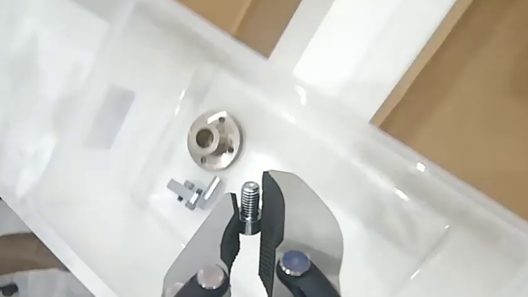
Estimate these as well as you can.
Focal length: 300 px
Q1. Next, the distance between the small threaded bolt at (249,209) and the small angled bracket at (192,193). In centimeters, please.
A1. 18.1 cm

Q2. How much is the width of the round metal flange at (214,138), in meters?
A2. 0.052 m

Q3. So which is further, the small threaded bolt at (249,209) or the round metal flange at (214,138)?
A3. the round metal flange

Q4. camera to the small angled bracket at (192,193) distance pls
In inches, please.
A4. 11.3 in

